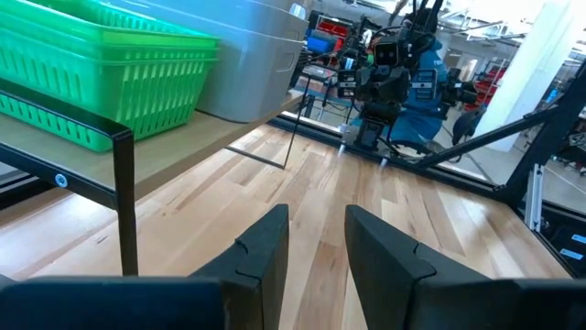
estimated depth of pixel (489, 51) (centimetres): 357.0
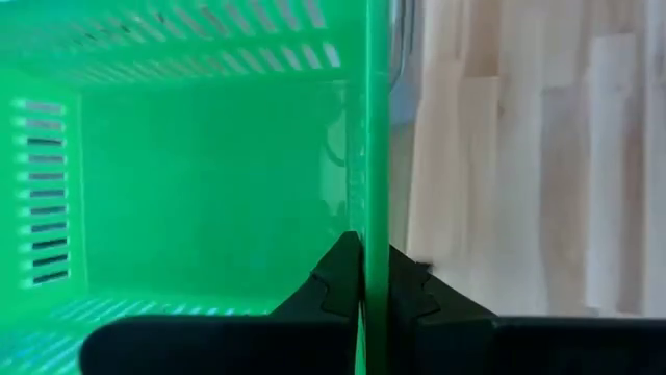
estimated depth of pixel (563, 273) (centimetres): 34.6
